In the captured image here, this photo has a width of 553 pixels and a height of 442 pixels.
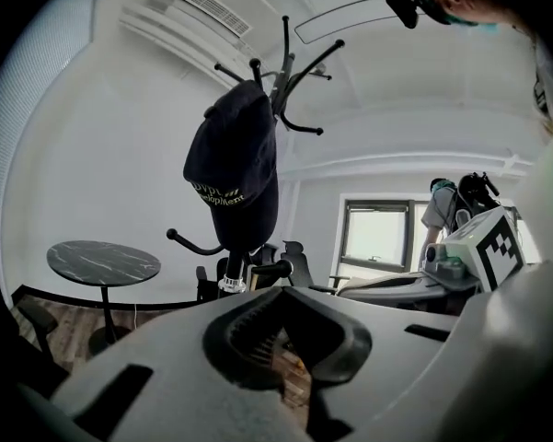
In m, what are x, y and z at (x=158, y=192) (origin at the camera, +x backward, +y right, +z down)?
(-1.125, -1.160, -0.272)

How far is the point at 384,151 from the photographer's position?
112.0 centimetres

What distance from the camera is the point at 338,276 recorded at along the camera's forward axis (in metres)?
1.505

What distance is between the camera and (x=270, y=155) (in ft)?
0.591

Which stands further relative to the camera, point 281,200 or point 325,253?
point 281,200

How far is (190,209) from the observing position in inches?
54.41

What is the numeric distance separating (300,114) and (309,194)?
4.986 ft

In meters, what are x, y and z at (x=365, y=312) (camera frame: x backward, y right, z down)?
(-0.058, 0.047, 0.049)

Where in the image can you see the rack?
(282, 68)

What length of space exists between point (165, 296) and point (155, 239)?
61.8 centimetres

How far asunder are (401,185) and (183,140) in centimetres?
267.7

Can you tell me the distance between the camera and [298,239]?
6.660 feet

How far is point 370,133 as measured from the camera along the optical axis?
1.554 metres

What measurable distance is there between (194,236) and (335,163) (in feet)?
5.929

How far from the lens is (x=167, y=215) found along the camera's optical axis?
1204 mm

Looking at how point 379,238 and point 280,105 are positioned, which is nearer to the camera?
point 280,105

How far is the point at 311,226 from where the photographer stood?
1.968 m
